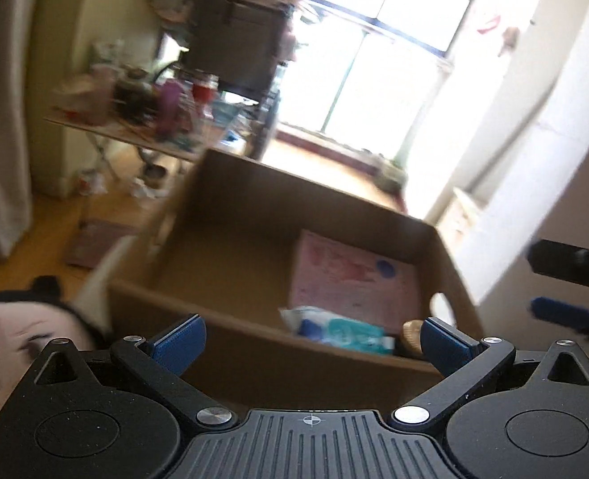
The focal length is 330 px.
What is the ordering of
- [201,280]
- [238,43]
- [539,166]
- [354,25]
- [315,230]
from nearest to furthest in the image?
[201,280], [315,230], [539,166], [238,43], [354,25]

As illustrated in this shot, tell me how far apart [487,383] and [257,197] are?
0.424 m

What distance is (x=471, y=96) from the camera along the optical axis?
1440 mm

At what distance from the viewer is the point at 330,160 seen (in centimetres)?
228.2

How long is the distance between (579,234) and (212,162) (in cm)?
87.0

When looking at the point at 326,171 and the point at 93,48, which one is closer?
the point at 93,48

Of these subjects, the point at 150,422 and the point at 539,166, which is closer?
the point at 150,422

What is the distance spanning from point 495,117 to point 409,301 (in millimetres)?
1323

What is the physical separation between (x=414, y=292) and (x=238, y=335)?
0.325 metres

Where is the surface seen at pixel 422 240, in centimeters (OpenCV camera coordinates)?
(20.0, 0.1, 49.9)

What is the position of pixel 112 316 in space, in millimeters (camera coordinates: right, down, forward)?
(-149, 62, 239)

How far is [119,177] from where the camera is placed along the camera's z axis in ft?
4.478

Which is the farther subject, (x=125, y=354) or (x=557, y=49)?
(x=557, y=49)

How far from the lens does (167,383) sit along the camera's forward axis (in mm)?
73

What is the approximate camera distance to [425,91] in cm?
191.2

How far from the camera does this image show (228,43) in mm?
1209

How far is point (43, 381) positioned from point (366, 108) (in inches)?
89.16

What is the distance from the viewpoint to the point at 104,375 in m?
0.083

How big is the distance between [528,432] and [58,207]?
150.0 centimetres

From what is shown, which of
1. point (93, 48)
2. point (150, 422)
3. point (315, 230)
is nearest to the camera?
point (150, 422)

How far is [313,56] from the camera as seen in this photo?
1.905 meters

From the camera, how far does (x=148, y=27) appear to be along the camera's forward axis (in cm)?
118.3

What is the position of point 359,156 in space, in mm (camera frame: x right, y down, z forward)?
(450, -580, 2246)
